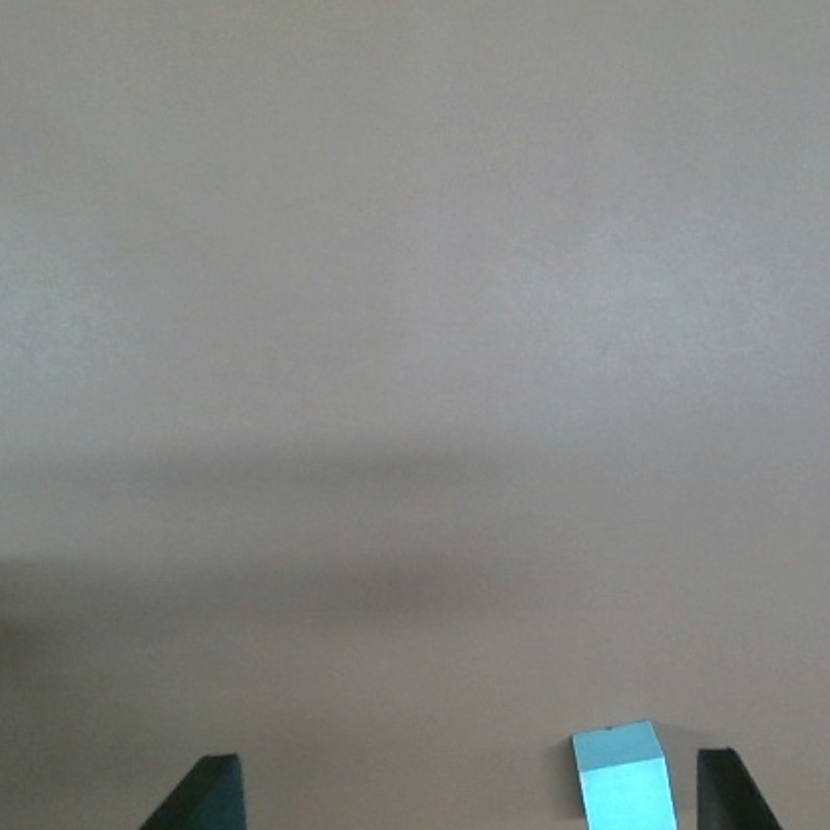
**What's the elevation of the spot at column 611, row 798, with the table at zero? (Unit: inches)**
2 in

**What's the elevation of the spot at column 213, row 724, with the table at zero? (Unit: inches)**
0 in

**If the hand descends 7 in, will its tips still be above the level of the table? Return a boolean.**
true

